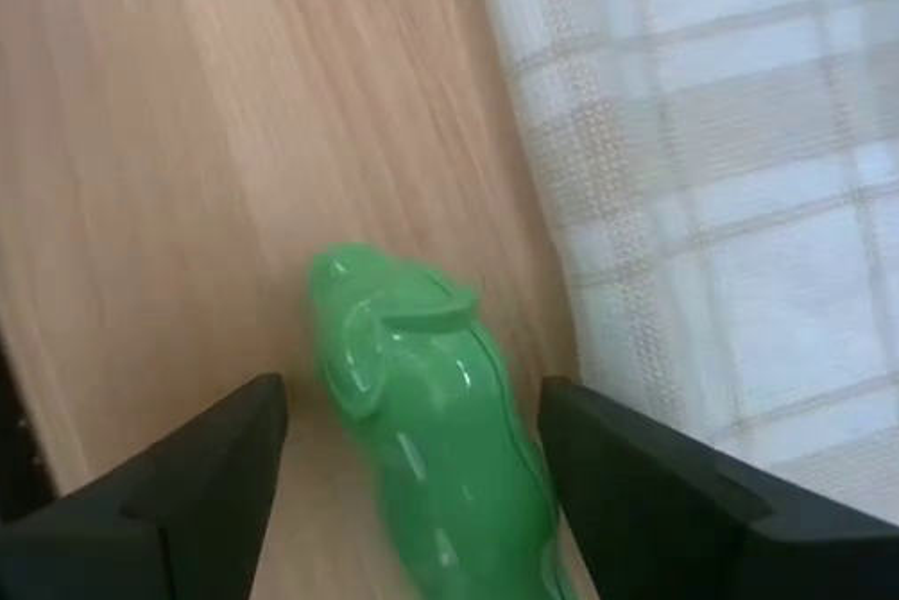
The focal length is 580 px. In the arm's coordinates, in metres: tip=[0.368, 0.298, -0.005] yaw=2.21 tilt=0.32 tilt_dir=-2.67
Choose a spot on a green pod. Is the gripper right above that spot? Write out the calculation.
Green pod: pixel (412, 368)
Spot straight below the gripper: (425, 400)
Error right in the image: about -0.004 m
Error up in the image: about 0.008 m
Image right, in the arm's axes = (cos(yaw), sin(yaw)) = (cos(2.21), sin(2.21)) = (-0.597, 0.803)
Image up, in the arm's axes = (-sin(yaw), cos(yaw)) = (-0.803, -0.597)
Move = error right * image right + error up * image up = -0.004 * (-0.597, 0.803) + 0.008 * (-0.803, -0.597) = (-0.004, -0.008) m
New position = tip + move = (0.368, 0.298) + (-0.004, -0.008) = (0.364, 0.290) m
Distance to move = sqrt((-0.004)^2 + (-0.008)^2) = 0.009 m
Lined up (within 0.02 m)? 0.009 < 0.02, so yes
